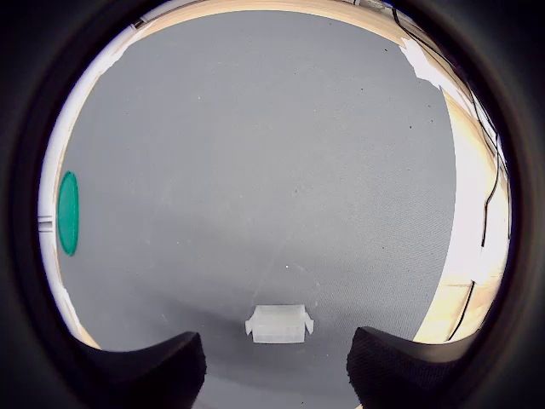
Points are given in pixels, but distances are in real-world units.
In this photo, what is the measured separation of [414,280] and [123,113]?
0.748 ft

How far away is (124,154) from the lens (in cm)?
12.2

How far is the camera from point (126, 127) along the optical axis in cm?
12.3

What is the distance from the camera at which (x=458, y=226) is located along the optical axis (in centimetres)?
10.7

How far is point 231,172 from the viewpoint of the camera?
0.117 m

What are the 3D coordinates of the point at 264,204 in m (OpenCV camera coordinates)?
(-0.005, -0.003, 0.115)

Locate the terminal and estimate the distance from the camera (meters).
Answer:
(279, 323), 0.094 meters

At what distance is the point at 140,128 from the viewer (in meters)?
0.122

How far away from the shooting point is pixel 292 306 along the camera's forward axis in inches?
4.42

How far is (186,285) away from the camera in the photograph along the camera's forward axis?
11.7 cm

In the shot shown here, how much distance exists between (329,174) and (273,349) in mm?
99

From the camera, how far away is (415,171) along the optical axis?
0.110 metres

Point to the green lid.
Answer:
(67, 213)

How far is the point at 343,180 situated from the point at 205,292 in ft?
0.297

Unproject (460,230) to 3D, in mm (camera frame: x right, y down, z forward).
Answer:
(126, 13, 107)

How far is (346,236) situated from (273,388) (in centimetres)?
11.4
